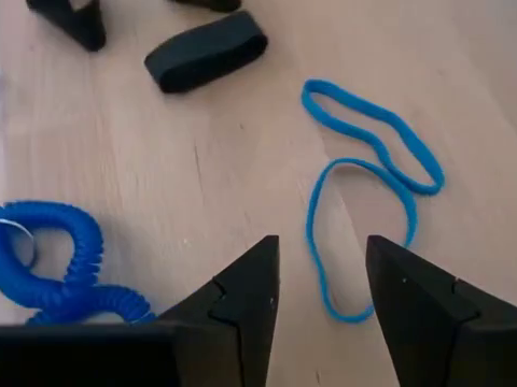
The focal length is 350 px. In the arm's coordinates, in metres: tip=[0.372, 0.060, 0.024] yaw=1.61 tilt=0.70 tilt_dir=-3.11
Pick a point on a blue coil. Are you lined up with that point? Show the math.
Blue coil: pixel (72, 299)
Where the gripper would land if lowered straight down: (319, 267)
Offset right in the picture ~ -0.093 m
Offset up in the picture ~ -0.013 m
Picture right, in the arm's axes = (cos(yaw), sin(yaw)) = (cos(1.61), sin(1.61)) = (-0.039, 0.999)
Picture up, in the arm's axes = (-sin(yaw), cos(yaw)) = (-0.999, -0.039)
Move = offset right * picture right + offset up * picture up = -0.093 * (-0.039, 0.999) + (-0.013) * (-0.999, -0.039) = (0.017, -0.092) m
New position = tip + move = (0.372, 0.060) + (0.017, -0.092) = (0.389, -0.032) m
Length of the move = sqrt(0.017**2 + (-0.092)**2) = 0.094 m
Lined up (within 0.02 m)? 0.094 >= 0.02, so no
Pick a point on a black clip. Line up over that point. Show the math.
Black clip: pixel (79, 22)
Where the gripper would land if lowered straight down: (319, 267)
Offset right in the picture ~ -0.117 m
Offset up in the picture ~ 0.116 m
Picture right, in the arm's axes = (cos(yaw), sin(yaw)) = (cos(1.61), sin(1.61)) = (-0.039, 0.999)
Picture up, in the arm's axes = (-sin(yaw), cos(yaw)) = (-0.999, -0.039)
Move = offset right * picture right + offset up * picture up = -0.117 * (-0.039, 0.999) + 0.116 * (-0.999, -0.039) = (-0.111, -0.121) m
New position = tip + move = (0.372, 0.060) + (-0.111, -0.121) = (0.261, -0.061) m
Length of the move = sqrt((-0.111)**2 + (-0.121)**2) = 0.164 m
Lined up already (within 0.02 m)? 0.164 >= 0.02, so no
